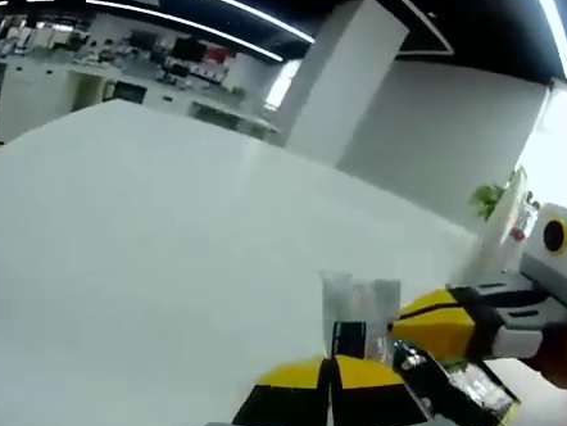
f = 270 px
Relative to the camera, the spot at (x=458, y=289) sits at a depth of 150 mm.
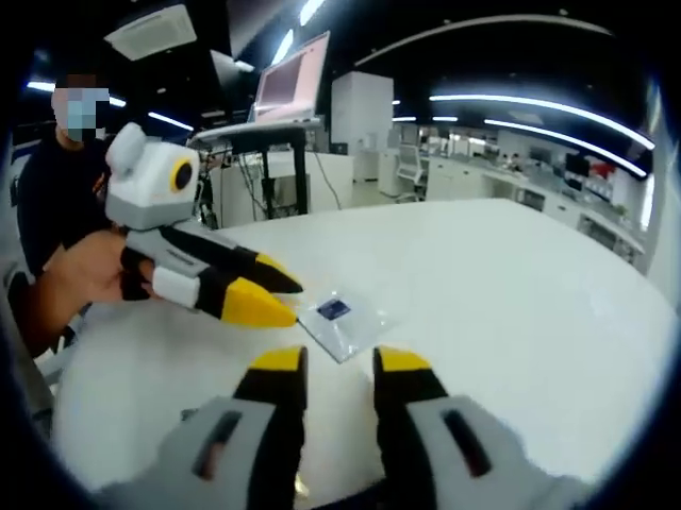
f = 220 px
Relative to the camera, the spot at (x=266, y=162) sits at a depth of 1290 mm.
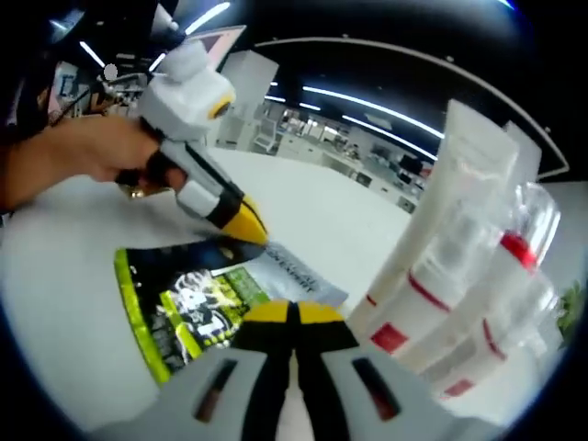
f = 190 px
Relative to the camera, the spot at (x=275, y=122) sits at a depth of 3000 mm.
